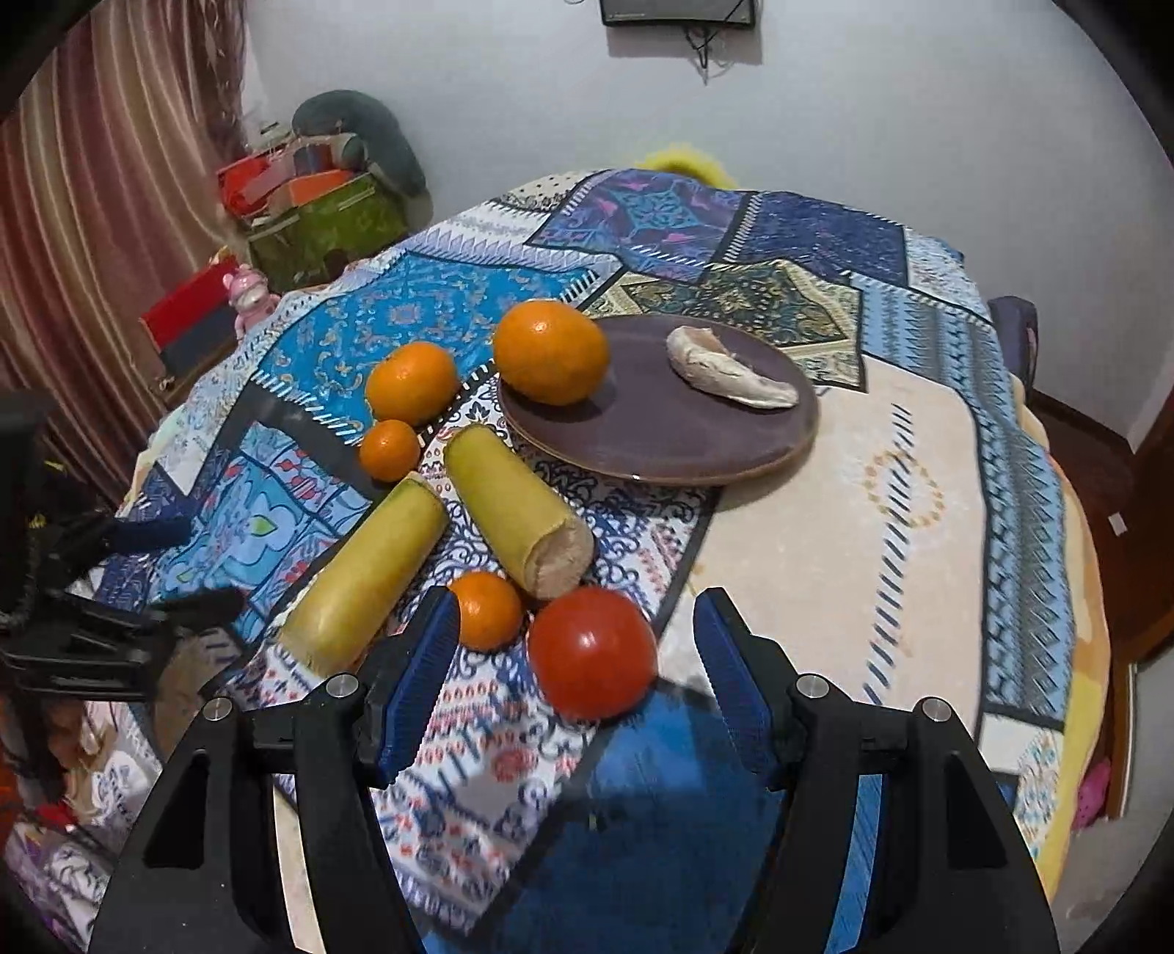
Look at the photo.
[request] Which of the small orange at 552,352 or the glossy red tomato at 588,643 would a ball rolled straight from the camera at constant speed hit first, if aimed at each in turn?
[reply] the glossy red tomato
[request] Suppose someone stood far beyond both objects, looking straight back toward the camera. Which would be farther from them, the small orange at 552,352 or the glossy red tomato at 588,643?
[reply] the glossy red tomato
